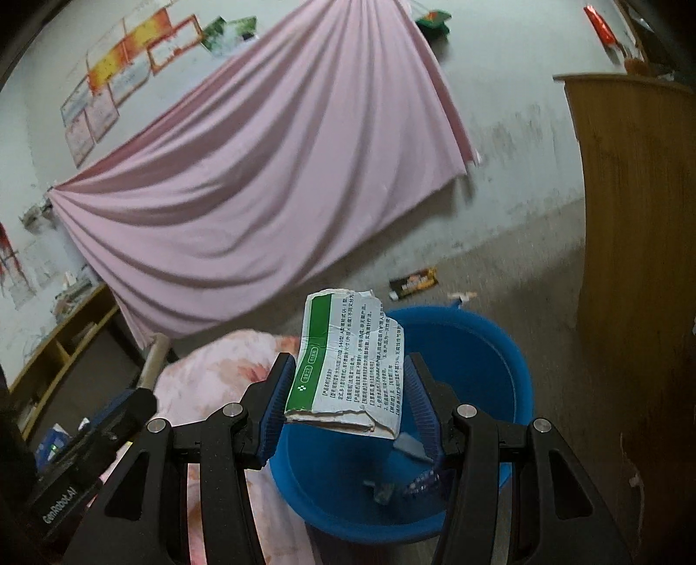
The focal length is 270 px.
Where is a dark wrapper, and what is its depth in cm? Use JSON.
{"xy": [413, 283], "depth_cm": 116.8}
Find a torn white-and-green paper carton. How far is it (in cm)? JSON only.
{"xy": [348, 370], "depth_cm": 11.3}
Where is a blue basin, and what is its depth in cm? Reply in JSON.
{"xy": [500, 361], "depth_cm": 21.8}
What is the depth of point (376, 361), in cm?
11.9
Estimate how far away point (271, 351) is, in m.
0.38
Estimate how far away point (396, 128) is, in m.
0.85
